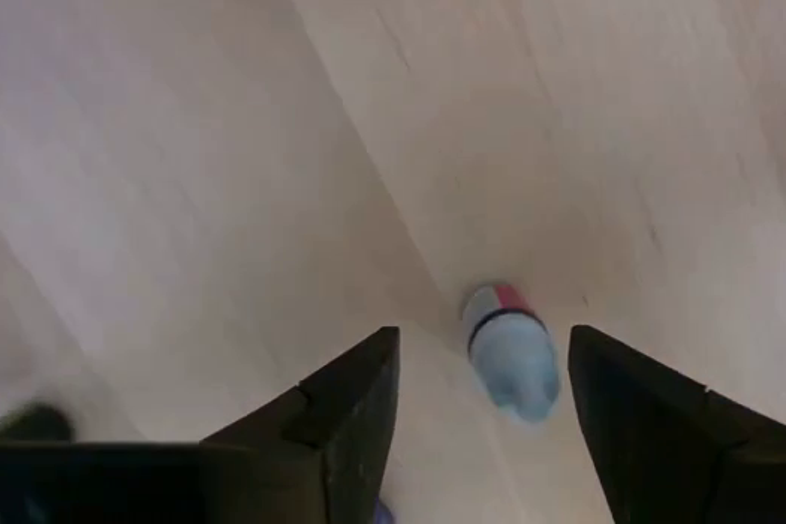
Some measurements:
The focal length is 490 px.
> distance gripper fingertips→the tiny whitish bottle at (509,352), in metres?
0.009 metres
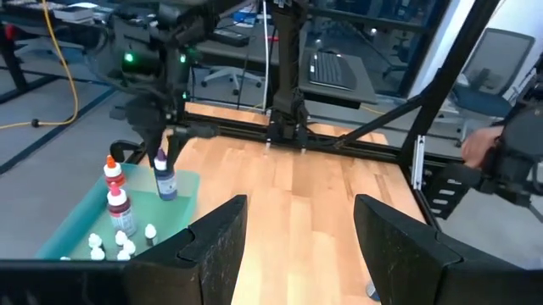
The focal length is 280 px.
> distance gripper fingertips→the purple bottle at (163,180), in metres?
0.448 metres
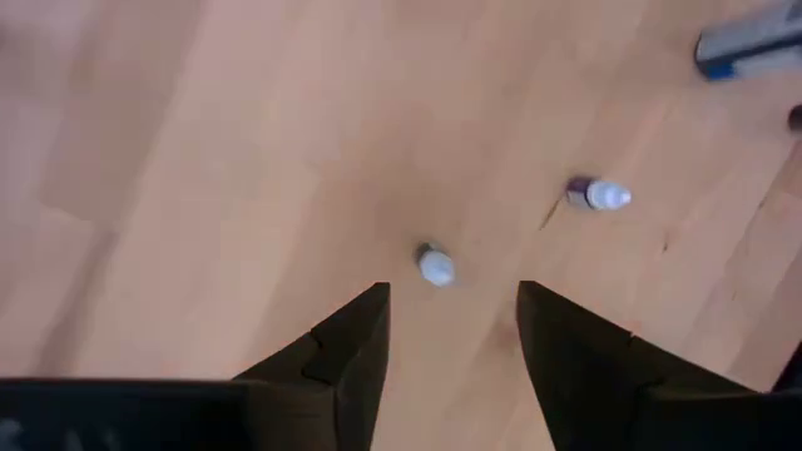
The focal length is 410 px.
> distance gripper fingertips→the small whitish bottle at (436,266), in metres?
0.131 metres
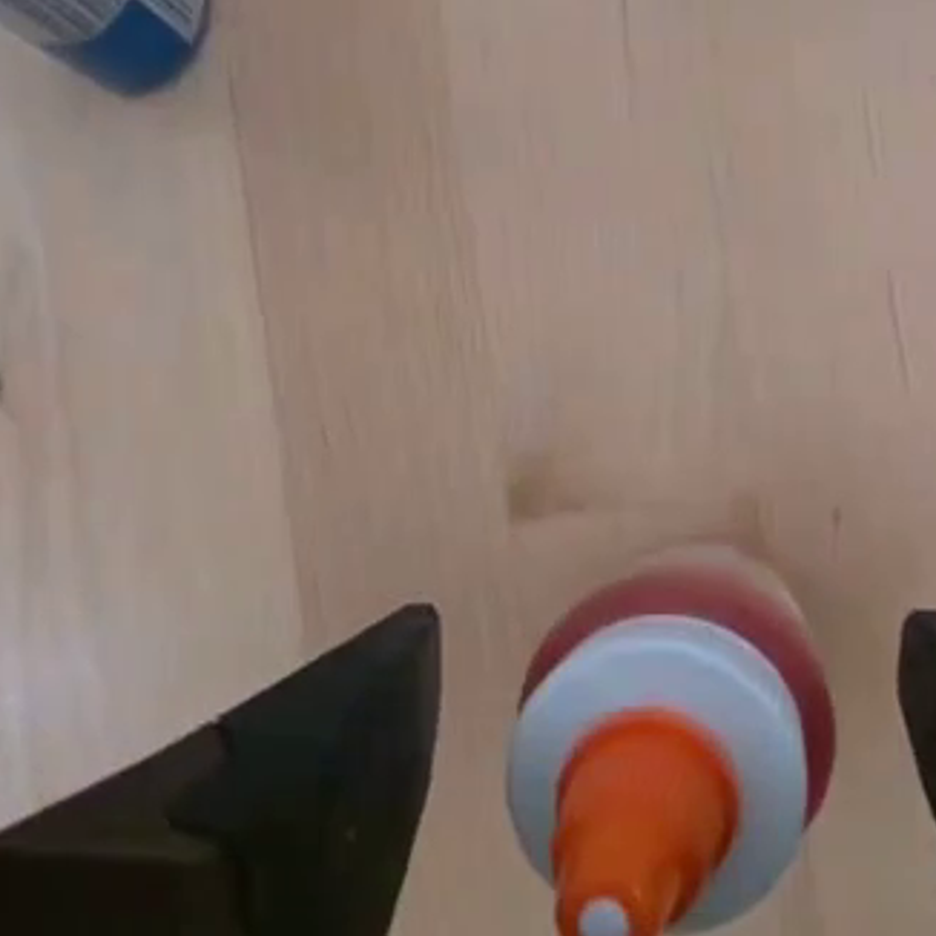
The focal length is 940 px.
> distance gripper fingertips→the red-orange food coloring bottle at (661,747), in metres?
0.032 metres
